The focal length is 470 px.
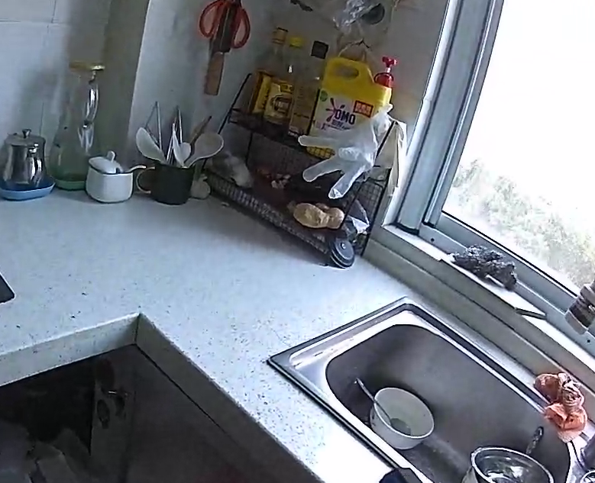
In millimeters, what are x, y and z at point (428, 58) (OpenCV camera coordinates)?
(258, -348, 809)

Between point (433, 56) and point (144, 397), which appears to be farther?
point (433, 56)

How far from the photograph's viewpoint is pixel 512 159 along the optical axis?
2.788 feet

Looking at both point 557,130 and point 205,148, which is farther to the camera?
point 205,148

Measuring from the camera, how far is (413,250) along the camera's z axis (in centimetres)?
89.8

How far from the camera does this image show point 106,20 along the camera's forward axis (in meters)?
0.846

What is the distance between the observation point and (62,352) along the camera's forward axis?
0.457 metres

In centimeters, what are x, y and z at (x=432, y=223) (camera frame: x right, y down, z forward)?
(28.4, -4.6, 95.0)

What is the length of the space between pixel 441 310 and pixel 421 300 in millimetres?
41

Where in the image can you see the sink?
(340,386)

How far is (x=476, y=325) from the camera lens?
2.682 feet

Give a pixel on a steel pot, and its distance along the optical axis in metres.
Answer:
[509, 475], 0.594 metres

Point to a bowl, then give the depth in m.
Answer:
[402,416], 0.773 m

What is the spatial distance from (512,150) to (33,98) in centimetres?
94.2

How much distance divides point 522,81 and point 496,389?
57.4 centimetres

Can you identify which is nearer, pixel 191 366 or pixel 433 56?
pixel 191 366

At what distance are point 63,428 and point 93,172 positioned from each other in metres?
0.487

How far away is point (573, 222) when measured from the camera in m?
0.792

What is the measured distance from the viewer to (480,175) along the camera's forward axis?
35.22 inches

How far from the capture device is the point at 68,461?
0.700 meters
